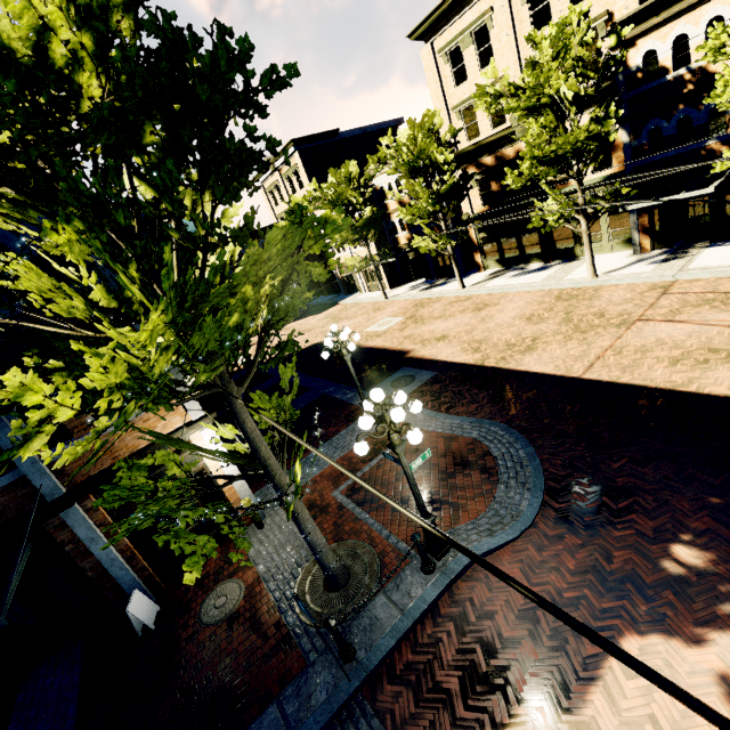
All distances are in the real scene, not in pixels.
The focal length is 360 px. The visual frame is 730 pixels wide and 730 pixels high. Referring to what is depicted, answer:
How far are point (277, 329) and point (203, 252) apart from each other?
59.3 inches

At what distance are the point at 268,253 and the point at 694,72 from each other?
19.7 metres

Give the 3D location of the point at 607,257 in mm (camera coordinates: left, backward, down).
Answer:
(-12918, -19453, -5745)

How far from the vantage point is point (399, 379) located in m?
15.2

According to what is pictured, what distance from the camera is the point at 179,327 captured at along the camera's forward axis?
3.56m

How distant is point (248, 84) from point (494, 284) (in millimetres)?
21187

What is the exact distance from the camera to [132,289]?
2.96 metres

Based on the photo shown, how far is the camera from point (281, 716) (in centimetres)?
554

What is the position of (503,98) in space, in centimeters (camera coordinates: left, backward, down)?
(-570, -1502, -1096)

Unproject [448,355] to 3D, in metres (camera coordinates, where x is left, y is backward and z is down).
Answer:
(-3.61, -15.71, -0.42)

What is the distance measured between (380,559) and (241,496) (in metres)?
4.14

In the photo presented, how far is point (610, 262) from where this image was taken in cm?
1847

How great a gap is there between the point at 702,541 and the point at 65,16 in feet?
32.7

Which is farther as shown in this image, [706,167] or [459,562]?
[706,167]

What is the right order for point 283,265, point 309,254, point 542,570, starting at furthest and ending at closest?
point 309,254
point 542,570
point 283,265

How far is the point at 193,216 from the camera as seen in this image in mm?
4469

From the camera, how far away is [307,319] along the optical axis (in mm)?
34812

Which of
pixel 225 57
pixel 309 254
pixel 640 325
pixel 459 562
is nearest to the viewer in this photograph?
pixel 225 57

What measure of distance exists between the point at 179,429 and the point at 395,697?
21.8 ft

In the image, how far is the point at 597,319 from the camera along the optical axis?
1377 cm

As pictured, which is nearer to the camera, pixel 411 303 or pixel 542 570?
pixel 542 570

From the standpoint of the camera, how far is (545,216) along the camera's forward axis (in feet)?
56.1

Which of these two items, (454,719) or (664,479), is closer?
(454,719)
